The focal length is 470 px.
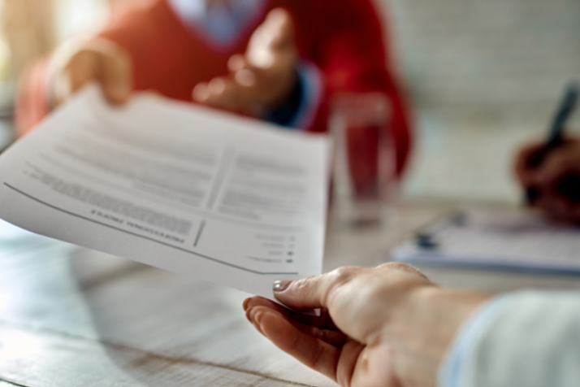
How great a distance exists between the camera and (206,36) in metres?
1.18

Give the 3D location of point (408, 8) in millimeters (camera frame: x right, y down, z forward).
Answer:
(764, -1194, 3012)

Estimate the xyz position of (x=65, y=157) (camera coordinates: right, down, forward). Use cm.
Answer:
(-17, -3, 35)

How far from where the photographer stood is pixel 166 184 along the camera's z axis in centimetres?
37

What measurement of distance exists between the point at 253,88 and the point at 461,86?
102 inches

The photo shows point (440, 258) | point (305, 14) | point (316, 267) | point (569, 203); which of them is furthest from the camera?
point (305, 14)

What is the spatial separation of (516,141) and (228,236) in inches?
112

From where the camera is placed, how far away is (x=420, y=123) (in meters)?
3.17

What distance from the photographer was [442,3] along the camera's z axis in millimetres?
2912

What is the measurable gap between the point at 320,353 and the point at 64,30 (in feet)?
10.4

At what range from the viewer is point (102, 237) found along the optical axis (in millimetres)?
259

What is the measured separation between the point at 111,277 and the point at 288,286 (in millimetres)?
270

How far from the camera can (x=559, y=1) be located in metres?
2.67

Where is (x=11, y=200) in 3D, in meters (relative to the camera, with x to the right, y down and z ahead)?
(-0.16, 0.00, 0.26)

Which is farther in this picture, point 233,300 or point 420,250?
point 420,250

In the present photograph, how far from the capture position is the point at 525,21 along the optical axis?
2.78m

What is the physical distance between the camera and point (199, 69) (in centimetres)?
122

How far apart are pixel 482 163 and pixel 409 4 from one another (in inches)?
44.9

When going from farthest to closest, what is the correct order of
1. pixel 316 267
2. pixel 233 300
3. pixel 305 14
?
pixel 305 14
pixel 233 300
pixel 316 267

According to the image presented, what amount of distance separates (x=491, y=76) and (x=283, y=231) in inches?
118

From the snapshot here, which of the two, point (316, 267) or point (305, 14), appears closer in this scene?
point (316, 267)

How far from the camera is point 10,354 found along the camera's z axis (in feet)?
0.92

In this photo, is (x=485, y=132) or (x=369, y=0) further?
(x=485, y=132)
